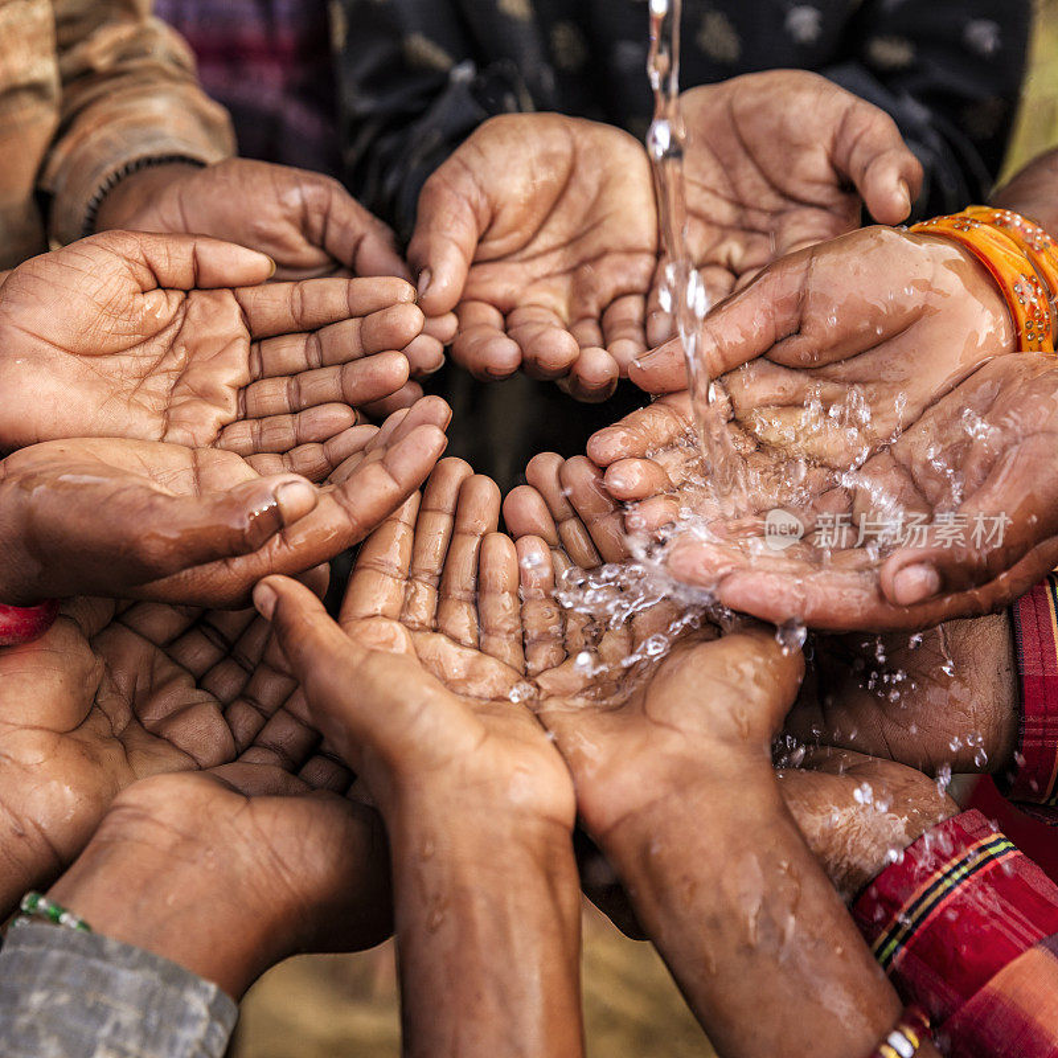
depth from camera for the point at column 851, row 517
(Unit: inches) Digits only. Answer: 32
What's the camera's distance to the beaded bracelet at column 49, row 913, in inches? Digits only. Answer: 26
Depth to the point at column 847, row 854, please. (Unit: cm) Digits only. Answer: 75
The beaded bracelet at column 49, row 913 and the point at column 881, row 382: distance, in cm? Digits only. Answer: 53
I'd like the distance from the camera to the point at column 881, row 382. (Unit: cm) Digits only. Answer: 87
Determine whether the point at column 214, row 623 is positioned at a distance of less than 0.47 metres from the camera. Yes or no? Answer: no
